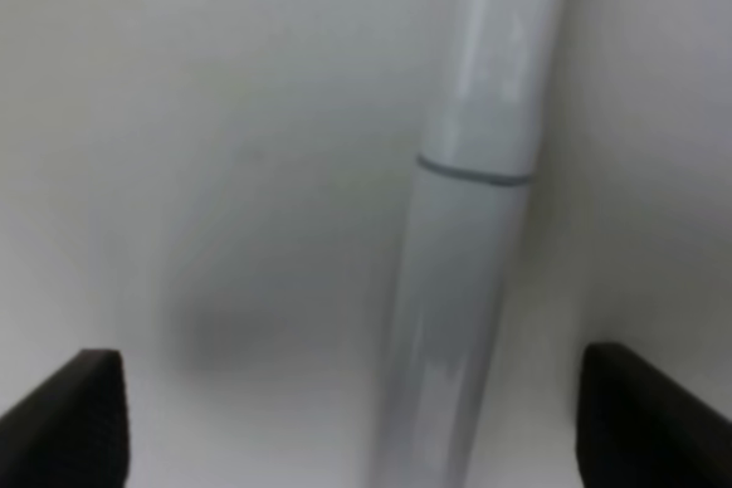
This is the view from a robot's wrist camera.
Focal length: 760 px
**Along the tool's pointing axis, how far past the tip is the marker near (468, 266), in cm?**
The marker near (468, 266): 0.7 centimeters.

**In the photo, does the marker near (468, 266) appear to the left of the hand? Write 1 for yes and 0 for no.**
0

